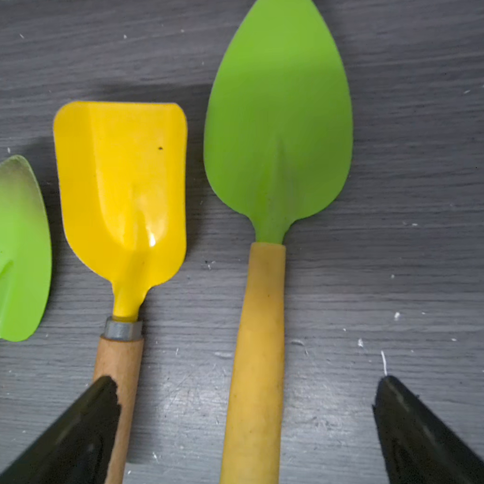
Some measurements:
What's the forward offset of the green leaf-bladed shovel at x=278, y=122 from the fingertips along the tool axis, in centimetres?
About 8.7 cm
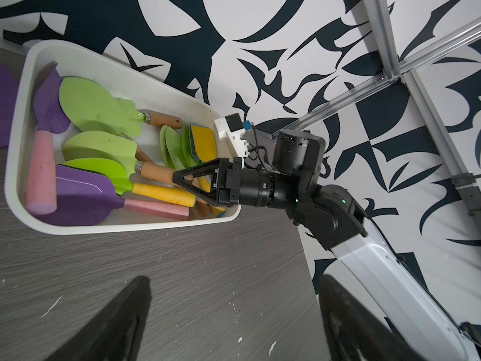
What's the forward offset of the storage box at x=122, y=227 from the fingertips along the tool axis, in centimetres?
About 13.8 cm
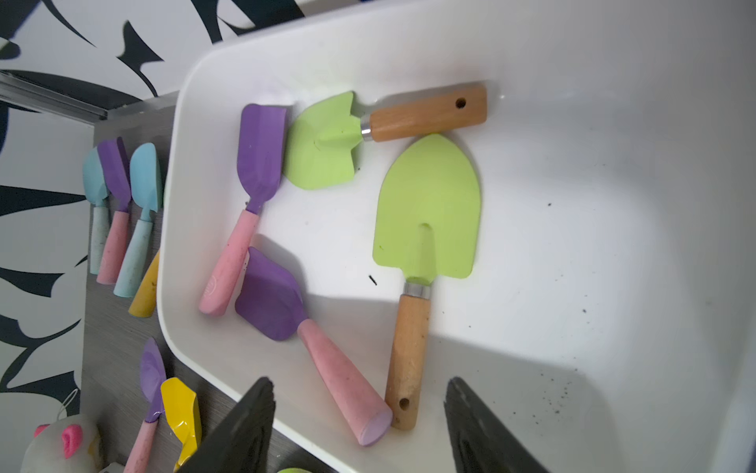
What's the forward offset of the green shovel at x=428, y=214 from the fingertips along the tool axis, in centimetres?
About 11.9 cm
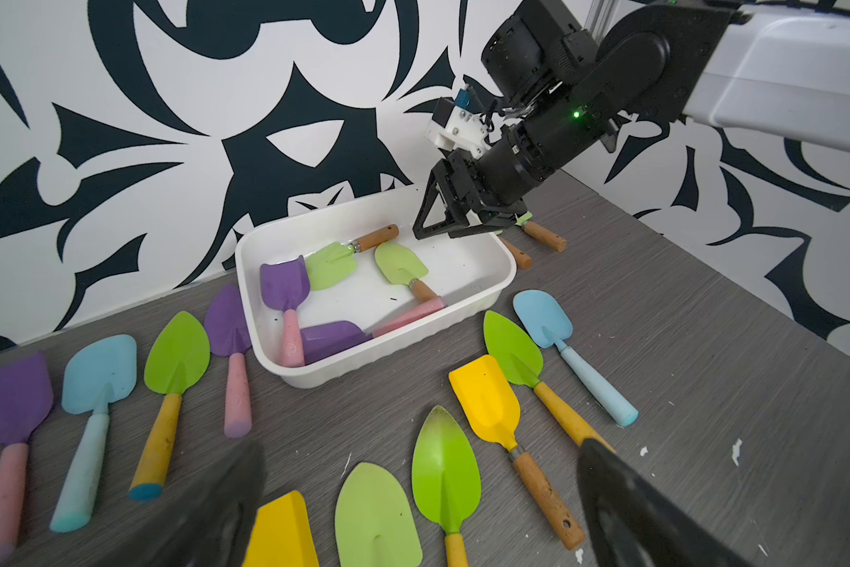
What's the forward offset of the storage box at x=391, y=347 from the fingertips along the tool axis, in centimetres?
About 25.1 cm
